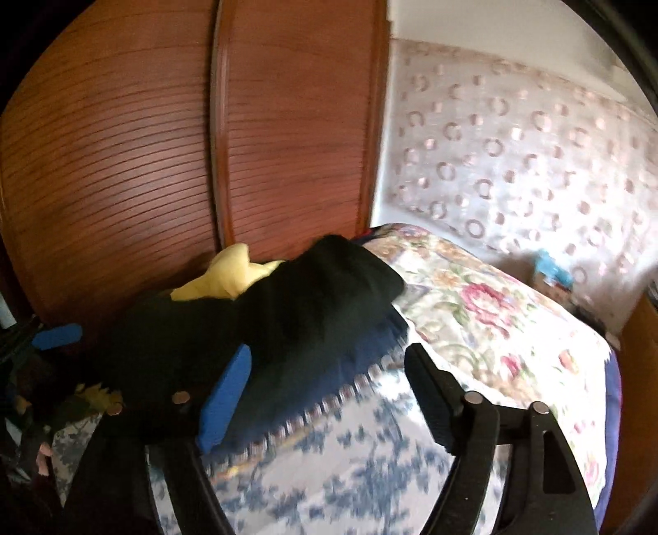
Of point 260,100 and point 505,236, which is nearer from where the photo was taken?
point 260,100

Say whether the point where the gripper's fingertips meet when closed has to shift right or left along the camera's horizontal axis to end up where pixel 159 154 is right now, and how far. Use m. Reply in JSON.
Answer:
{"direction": "left", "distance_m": 0.435}

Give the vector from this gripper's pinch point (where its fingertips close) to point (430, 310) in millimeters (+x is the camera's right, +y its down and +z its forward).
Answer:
(342, 65, 693)

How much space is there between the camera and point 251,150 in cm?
67.8

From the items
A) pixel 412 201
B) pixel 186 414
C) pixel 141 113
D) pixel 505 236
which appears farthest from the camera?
pixel 412 201

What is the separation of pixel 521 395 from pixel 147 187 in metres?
1.165

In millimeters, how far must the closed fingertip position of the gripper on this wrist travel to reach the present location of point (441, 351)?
655

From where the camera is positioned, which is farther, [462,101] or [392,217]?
[392,217]

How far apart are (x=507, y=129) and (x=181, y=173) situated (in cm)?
176.1

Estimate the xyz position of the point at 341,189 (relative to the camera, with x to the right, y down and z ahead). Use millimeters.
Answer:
(53, -379, 1041)

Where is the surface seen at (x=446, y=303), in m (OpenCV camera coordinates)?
(0.419, 0.081, 0.856)

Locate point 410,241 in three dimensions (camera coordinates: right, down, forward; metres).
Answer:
(0.390, -0.186, 1.181)

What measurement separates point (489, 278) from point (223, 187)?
1.110 meters

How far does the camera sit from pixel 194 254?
2.383 feet

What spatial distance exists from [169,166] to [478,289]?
3.794 ft

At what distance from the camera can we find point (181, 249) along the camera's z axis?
2.254 ft

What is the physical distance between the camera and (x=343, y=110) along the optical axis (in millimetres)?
830

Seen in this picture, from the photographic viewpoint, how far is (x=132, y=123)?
40.1 centimetres

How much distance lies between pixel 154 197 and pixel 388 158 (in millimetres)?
1761

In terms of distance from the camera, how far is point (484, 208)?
1492mm

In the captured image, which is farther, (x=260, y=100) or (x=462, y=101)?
(x=462, y=101)

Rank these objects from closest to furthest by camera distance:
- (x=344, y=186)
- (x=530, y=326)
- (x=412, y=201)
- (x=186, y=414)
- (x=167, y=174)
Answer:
(x=186, y=414) → (x=167, y=174) → (x=530, y=326) → (x=344, y=186) → (x=412, y=201)

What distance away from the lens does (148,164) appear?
492mm

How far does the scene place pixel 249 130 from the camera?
636 millimetres

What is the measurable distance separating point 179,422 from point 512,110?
1909 mm

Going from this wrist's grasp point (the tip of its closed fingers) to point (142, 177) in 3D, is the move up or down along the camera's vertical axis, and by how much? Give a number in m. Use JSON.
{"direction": "up", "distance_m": 0.300}

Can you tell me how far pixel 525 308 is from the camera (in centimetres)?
84.6
